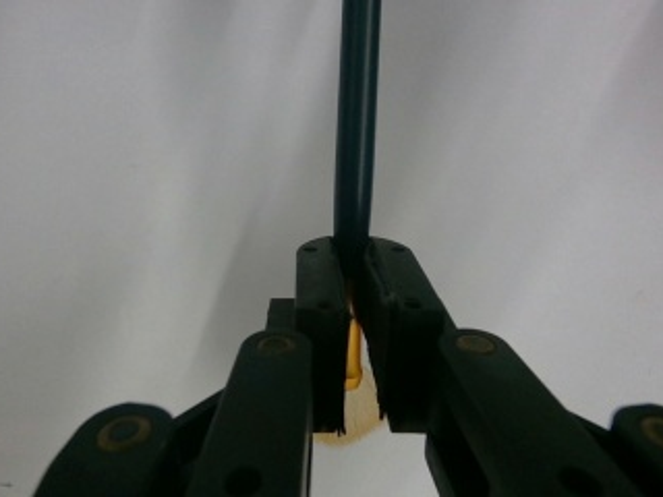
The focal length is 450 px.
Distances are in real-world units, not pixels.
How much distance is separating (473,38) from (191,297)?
12.2cm

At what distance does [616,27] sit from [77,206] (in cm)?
18.4

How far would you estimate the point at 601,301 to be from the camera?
0.205 m

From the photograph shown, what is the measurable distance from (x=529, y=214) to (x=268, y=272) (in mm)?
102

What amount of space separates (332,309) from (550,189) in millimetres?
134

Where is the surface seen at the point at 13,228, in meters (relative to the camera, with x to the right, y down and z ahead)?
(-0.090, -0.006, 0.122)

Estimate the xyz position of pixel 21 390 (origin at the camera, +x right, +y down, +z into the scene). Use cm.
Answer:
(-10.0, 4.6, 14.0)

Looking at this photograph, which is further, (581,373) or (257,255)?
(581,373)

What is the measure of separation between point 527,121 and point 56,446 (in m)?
0.199

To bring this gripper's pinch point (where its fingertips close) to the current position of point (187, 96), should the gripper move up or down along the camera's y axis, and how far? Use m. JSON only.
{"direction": "up", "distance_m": 0.049}

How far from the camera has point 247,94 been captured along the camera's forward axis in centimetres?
12.9

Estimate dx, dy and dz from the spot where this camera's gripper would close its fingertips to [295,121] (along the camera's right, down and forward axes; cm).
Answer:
(-1.5, -4.5, 2.3)

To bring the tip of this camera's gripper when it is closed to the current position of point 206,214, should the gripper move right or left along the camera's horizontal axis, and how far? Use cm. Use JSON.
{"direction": "left", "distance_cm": 4.3}

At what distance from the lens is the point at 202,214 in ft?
0.449

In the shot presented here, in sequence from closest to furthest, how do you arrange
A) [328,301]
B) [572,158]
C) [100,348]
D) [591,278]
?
[328,301], [100,348], [572,158], [591,278]

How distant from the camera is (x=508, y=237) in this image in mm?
176

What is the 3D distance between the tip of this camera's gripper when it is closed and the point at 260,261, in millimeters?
45

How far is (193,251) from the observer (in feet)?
0.460

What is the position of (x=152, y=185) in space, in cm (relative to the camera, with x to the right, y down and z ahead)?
(-5.3, -1.9, 13.0)

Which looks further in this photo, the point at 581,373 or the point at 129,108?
the point at 581,373

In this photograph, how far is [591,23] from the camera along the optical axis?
154mm

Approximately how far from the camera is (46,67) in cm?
11.1

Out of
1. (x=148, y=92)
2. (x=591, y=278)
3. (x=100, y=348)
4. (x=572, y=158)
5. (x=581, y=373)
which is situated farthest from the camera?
(x=581, y=373)

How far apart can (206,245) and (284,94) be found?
0.052m

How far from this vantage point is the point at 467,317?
0.606 feet

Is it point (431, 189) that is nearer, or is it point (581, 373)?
point (431, 189)

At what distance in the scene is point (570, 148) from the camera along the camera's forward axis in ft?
0.557
